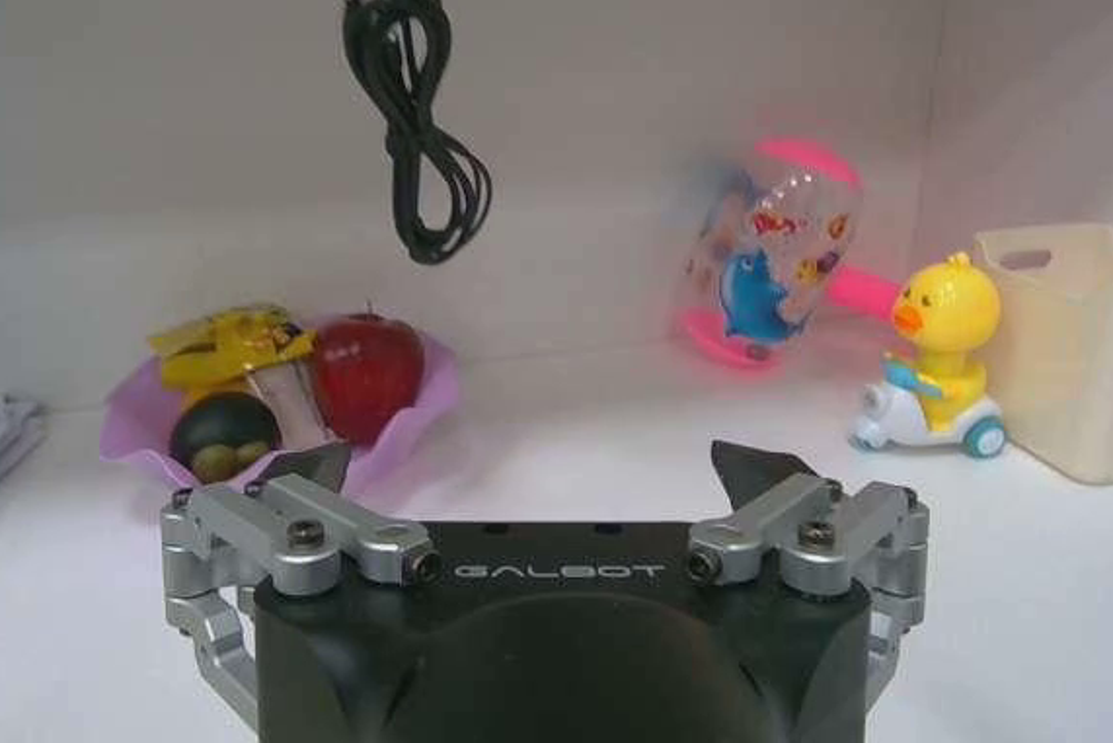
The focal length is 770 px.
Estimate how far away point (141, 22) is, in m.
0.502
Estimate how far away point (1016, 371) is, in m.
0.458
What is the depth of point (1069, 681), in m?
0.309
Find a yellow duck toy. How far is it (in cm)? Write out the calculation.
Pixel: (948, 309)
Opposite edges: (930, 268), (977, 400)
Size in pixels = √((977 − 930)² + (400 − 268)²) = 140 px
Actual size ≈ 8.7 cm
Distance = focal length × actual size ÷ size in pixels = 770 × 8.7 ÷ 140 = 47.8 cm
